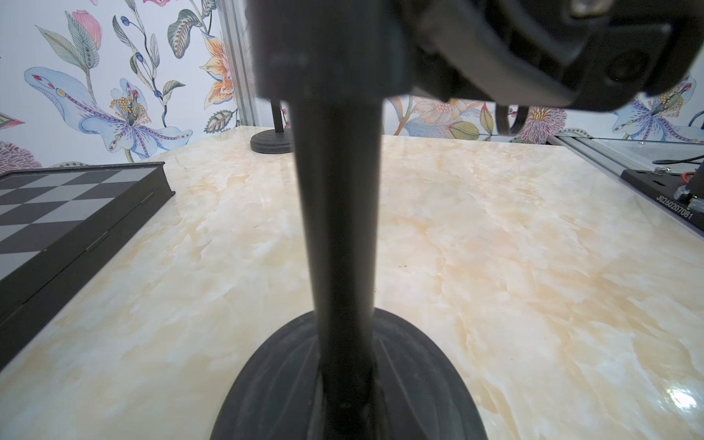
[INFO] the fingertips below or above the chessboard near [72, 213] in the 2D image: Below.
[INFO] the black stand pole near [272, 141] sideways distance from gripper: Left: 13.7 cm.
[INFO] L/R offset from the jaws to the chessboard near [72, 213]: Left: 22.0 cm.
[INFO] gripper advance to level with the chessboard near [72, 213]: 11.3 cm.
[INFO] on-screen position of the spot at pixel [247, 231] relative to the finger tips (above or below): Above.
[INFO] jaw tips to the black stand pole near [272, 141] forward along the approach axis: 39.3 cm.
